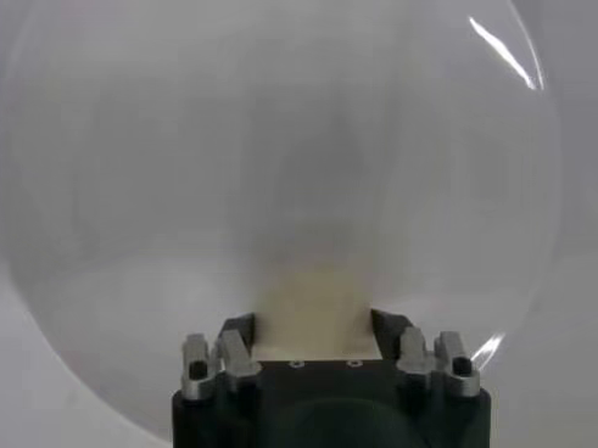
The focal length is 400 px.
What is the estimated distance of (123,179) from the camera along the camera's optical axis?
0.707 ft

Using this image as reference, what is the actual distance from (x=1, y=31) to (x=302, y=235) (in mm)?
190

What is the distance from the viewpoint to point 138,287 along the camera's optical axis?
22.5 cm

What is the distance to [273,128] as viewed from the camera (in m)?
0.222

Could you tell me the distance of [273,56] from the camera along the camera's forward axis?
0.216m

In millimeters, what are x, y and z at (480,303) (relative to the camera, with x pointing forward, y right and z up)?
(263, 119, -53)

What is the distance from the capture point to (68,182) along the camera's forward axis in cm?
20.8

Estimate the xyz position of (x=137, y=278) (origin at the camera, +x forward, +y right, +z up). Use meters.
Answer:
(0.225, -0.091, -0.031)

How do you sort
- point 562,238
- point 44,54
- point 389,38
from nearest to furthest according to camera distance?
point 44,54 < point 389,38 < point 562,238

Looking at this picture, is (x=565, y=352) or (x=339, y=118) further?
(x=565, y=352)

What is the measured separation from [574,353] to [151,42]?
343 mm

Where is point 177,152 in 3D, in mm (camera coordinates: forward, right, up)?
(218, -66, 39)

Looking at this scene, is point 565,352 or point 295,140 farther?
point 565,352

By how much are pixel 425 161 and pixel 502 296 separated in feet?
0.346

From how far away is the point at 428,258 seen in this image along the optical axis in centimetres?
25.1

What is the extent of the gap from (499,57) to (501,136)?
45 mm

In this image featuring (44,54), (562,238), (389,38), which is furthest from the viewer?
(562,238)

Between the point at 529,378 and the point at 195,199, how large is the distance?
0.848 ft

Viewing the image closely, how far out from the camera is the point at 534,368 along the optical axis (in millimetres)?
280

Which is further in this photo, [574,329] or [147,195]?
[574,329]

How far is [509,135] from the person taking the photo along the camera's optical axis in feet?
0.792

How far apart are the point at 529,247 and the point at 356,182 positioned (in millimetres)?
125

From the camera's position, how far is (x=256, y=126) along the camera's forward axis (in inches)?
8.70
